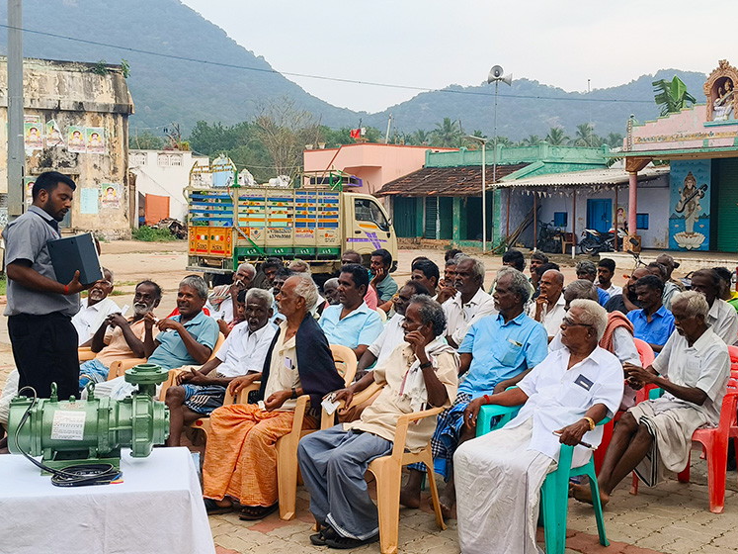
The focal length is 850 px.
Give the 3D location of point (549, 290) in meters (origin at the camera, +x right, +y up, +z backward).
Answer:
(1.30, -0.10, -6.06)

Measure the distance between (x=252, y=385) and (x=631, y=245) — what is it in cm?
1901

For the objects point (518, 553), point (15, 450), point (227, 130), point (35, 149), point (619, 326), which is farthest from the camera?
point (227, 130)

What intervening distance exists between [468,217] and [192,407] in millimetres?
26438

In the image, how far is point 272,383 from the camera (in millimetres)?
5157

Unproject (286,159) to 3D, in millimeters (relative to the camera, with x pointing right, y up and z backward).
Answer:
(-4943, 6976, -50540)

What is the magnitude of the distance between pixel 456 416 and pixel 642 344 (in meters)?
1.47

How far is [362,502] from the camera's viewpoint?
14.3 ft

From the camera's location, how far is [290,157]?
50.8 m

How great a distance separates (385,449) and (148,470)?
174 centimetres

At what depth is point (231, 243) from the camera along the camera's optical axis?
49.9 ft

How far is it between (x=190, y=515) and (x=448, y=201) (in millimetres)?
29461

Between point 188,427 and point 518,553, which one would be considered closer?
point 518,553

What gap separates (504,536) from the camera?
401 centimetres

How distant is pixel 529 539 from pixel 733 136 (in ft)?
59.9

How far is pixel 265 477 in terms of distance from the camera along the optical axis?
478 cm

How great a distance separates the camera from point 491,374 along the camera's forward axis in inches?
200

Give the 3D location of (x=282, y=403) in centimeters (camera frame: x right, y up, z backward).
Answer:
(-51, -73, -494)

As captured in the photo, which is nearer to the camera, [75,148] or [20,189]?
[20,189]

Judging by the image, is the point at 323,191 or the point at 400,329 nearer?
the point at 400,329

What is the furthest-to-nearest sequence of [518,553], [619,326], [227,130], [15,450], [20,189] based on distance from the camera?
[227,130] > [20,189] > [619,326] > [518,553] > [15,450]

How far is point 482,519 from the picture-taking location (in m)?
4.08

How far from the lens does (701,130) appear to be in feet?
67.3
